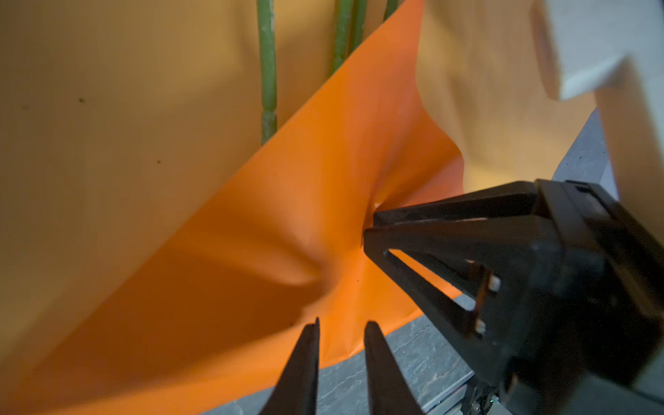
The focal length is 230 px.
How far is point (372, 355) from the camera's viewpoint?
0.075 metres

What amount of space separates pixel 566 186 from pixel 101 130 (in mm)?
185

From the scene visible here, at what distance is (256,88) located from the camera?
0.308 ft

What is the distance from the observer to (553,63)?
0.216 ft

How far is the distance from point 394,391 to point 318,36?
0.122 m

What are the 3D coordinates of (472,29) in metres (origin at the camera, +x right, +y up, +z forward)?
(0.089, 0.105, 0.145)

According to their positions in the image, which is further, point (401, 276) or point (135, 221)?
point (401, 276)

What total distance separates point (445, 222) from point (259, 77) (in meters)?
0.096

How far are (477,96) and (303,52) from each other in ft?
0.443

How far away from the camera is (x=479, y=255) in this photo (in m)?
0.086

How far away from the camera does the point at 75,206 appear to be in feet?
0.254

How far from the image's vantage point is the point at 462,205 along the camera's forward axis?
4.68 inches

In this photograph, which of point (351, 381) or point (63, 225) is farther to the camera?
point (351, 381)

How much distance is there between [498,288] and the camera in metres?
0.085

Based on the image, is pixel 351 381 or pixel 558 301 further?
pixel 351 381

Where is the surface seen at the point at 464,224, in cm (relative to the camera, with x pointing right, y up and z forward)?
(5.4, -0.7, 9.6)

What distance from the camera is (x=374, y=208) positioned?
0.456ft
